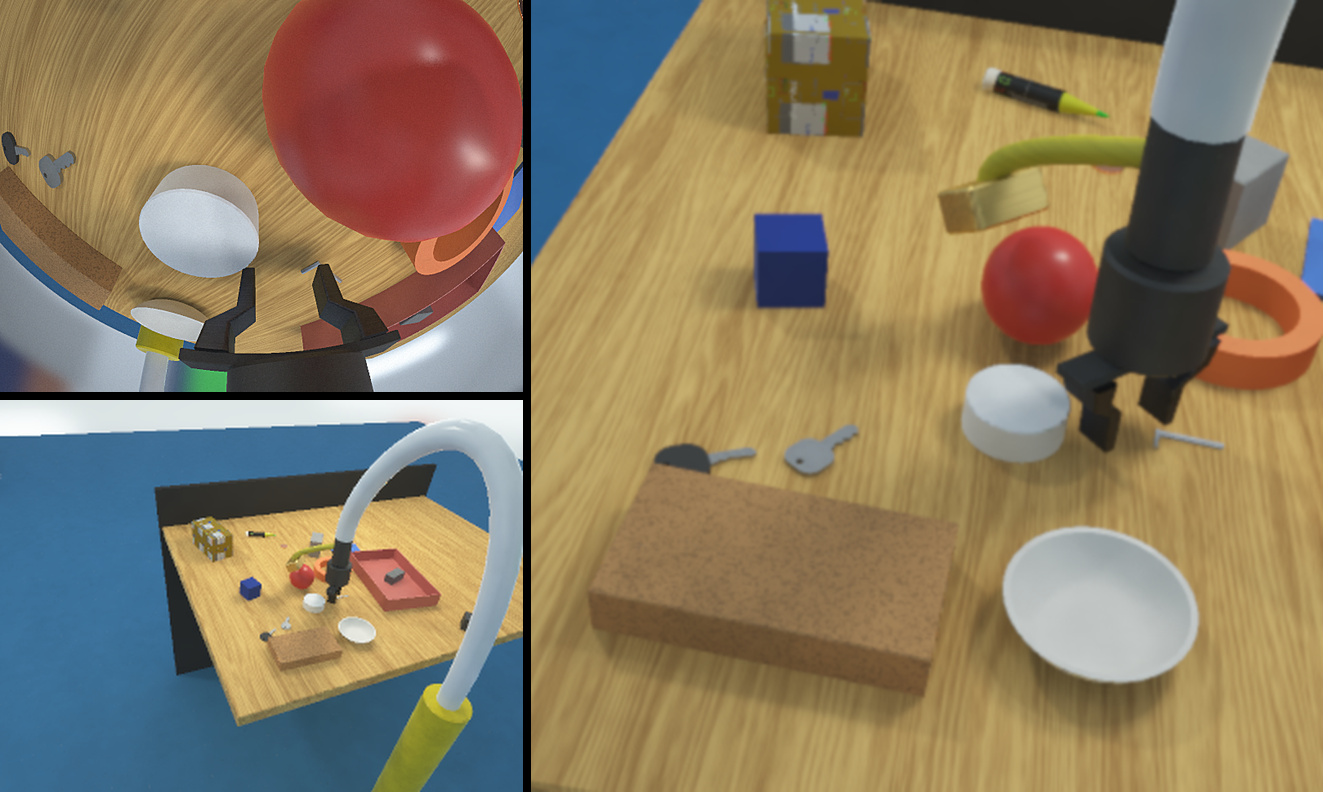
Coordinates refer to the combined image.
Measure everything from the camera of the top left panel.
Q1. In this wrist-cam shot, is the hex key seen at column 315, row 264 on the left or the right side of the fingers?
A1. Right.

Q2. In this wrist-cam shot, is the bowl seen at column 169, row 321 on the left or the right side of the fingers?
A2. Left.

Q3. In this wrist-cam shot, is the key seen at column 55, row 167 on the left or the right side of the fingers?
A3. Left.

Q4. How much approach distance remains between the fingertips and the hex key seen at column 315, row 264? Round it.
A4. 1 centimeter.

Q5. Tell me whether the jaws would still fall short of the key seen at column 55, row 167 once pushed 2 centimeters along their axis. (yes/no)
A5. No.

